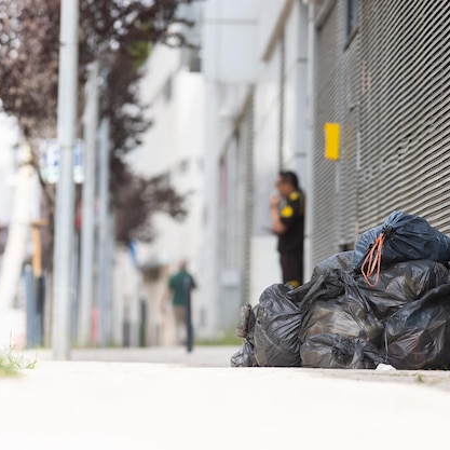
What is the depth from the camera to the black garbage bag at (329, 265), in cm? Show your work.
Edge pixels: (310, 280), (352, 250)
Physical size parallel to the image plane: about 35.6 cm
Apparent size = sqrt((352 - 310)^2 + (280 - 250)^2) = 52 px
Focal length: about 2910 px
Distance from the camera = focal length * physical size / apparent size = 2910 * 35.6 / 52 = 1992.2 cm
